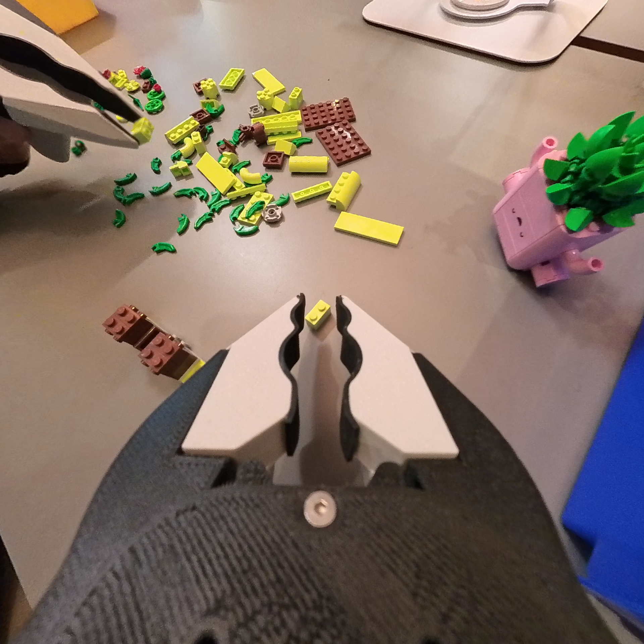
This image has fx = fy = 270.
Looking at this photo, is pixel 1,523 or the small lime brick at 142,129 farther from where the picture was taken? the small lime brick at 142,129
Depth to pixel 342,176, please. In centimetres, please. 21.5 cm
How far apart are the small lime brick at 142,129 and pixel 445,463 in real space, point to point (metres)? 0.266 m
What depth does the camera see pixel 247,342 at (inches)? 3.9 in
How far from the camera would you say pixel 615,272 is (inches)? 6.6 in
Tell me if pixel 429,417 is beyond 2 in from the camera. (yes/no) yes
